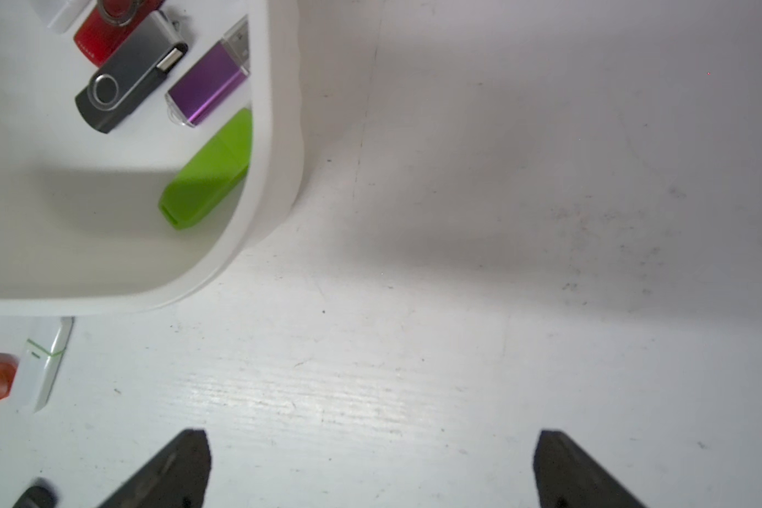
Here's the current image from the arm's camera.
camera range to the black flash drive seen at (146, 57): 15.8 centimetres.
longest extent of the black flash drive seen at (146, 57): 5.6 centimetres.
